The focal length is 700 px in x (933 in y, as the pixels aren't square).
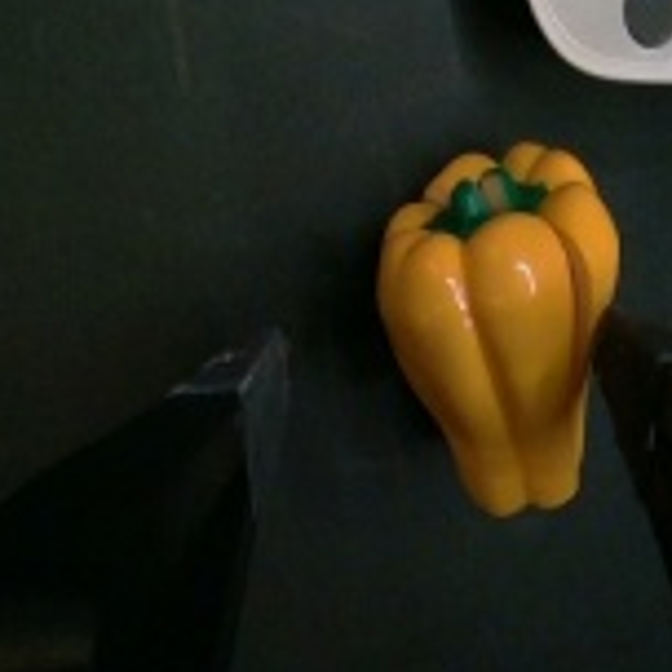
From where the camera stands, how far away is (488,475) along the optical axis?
15.0cm

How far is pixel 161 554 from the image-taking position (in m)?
0.089

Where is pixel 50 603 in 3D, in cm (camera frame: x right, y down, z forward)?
(-2.9, 2.0, 7.5)

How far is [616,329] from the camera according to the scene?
13.2 cm

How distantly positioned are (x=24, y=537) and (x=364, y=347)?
108 mm

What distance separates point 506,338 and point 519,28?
0.076 m

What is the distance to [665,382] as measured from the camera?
111 millimetres

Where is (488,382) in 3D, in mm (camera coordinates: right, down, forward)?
(32, 7, 142)

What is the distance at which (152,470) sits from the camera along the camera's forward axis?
0.095m

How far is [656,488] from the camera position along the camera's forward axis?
0.120 metres

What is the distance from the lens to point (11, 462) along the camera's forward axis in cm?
16.9

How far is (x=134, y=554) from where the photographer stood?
0.082 metres

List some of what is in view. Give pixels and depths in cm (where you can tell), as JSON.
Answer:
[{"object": "desk", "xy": [108, 108]}, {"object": "yellow squash", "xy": [501, 320], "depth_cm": 13.5}]
